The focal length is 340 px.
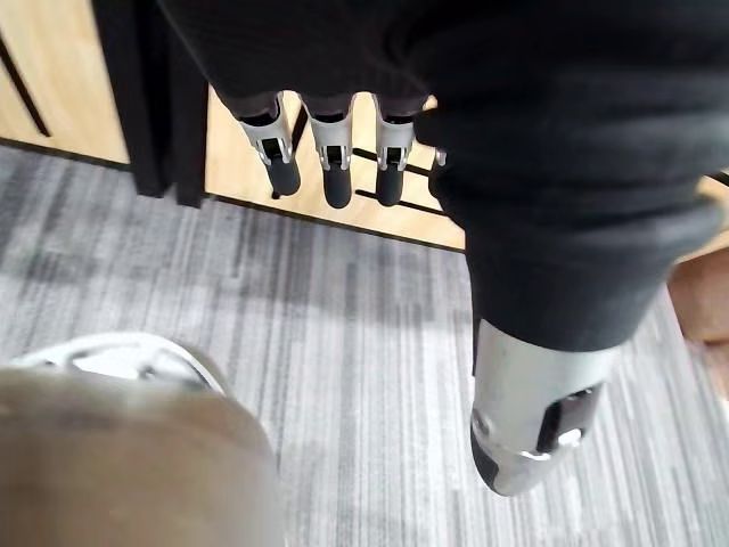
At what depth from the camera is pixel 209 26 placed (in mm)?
67

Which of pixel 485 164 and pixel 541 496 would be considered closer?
pixel 485 164

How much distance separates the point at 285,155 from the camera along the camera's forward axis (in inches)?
5.93

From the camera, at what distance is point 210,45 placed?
7.2 centimetres

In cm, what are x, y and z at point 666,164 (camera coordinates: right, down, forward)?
(4.1, -1.7, 4.8)

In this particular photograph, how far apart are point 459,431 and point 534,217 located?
0.718m

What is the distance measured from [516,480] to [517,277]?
0.210ft

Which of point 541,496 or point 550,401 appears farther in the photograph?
point 541,496

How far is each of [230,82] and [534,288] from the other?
84mm

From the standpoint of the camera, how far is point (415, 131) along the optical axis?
74 mm

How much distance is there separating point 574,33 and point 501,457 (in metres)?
0.093

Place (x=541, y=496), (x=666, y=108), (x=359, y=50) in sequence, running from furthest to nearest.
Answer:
(x=541, y=496)
(x=359, y=50)
(x=666, y=108)

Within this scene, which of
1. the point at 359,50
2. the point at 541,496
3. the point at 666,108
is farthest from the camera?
the point at 541,496

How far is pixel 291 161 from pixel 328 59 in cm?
9.3

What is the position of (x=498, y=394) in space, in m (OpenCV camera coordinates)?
(0.030, 0.027, 0.084)

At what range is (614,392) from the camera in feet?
2.913

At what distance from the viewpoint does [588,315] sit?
2.53 inches

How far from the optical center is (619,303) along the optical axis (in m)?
0.063

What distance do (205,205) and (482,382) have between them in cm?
63.2

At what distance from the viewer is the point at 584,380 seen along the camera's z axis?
0.073 metres

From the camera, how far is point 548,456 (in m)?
0.086

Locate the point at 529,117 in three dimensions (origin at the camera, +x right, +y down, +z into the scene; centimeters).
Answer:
(2.2, -2.4, 5.0)

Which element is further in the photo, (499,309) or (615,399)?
(615,399)
